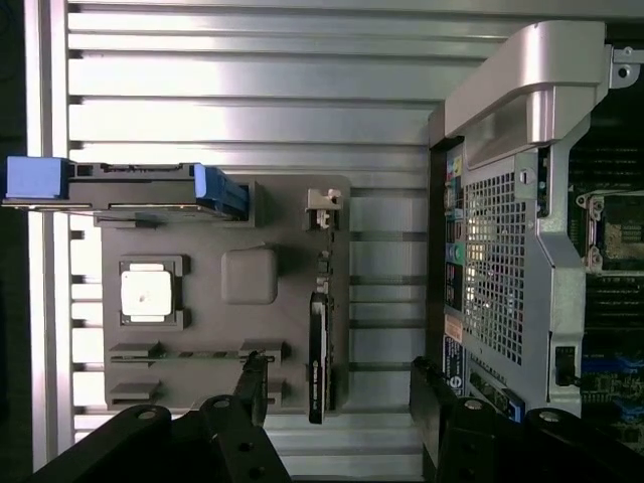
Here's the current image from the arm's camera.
Input: How far off is the point at <26, 76> from whoever took this picture?
Options: 0.35m | 0.16m | 0.08m | 0.75m
Output: 0.35m
Input: So how far is the point at <40, 295> from the point at <488, 94>?
Options: 0.39m | 0.27m
Output: 0.39m
Input: What's the length of the vector from the point at <384, 49> to the point at <271, 127>?
Options: 0.12m | 0.25m
Output: 0.12m
